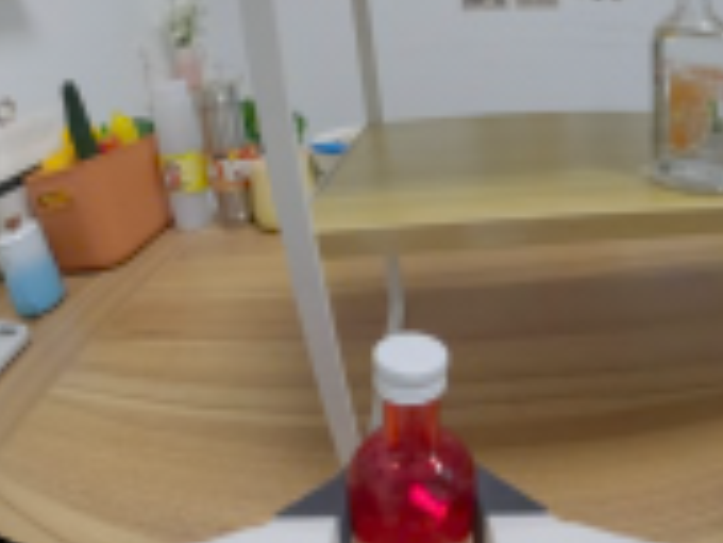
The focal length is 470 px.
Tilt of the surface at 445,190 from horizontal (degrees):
0
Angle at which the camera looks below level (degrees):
27
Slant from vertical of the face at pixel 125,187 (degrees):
8
